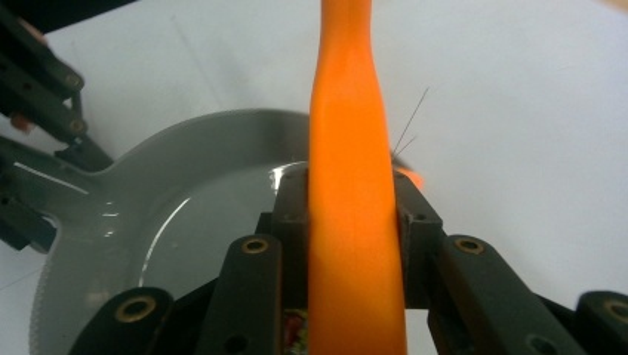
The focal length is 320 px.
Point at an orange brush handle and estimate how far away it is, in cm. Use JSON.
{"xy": [356, 287], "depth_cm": 7.5}
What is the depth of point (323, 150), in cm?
9.1
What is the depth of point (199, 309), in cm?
6.7
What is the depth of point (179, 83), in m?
0.252
